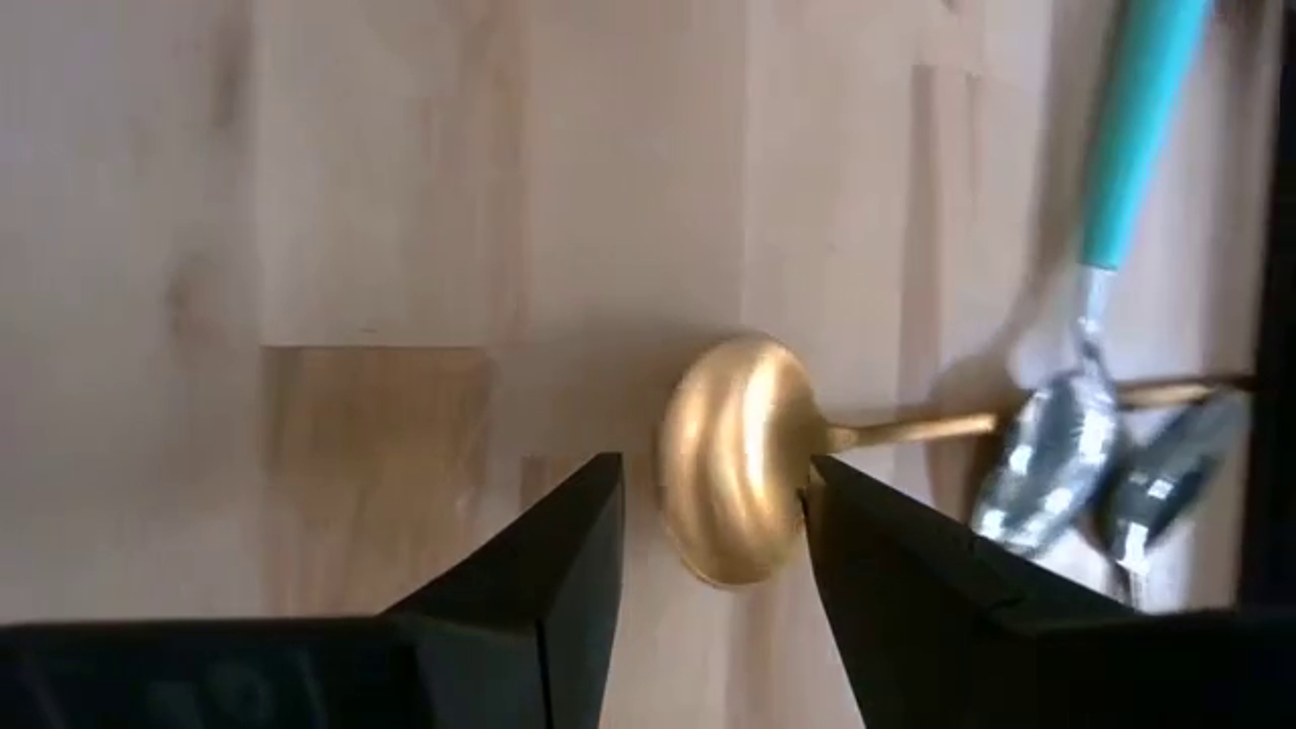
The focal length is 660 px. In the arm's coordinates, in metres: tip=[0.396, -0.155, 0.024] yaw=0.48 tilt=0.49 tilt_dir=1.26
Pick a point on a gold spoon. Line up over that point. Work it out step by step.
Gold spoon: pixel (734, 487)
Where the gripper would land: (696, 463)
Error right in the picture ≈ 0.007 m
Error up in the picture ≈ -0.005 m
Picture right, in the arm's axes = (cos(yaw), sin(yaw)) = (cos(0.48), sin(0.48)) = (0.887, 0.462)
Picture up, in the arm's axes = (-sin(yaw), cos(yaw)) = (-0.462, 0.887)
Move = error right × picture right + error up × picture up = 0.007 × (0.887, 0.462) + (-0.005) × (-0.462, 0.887) = (0.009, -0.001) m
New position = tip + move = (0.396, -0.155) + (0.009, -0.001) = (0.405, -0.156) m
Length of the move = √(0.009² + (-0.001)²) = 0.009 m
Lined up to begin with (within 0.02 m)? 0.009 < 0.02, so yes
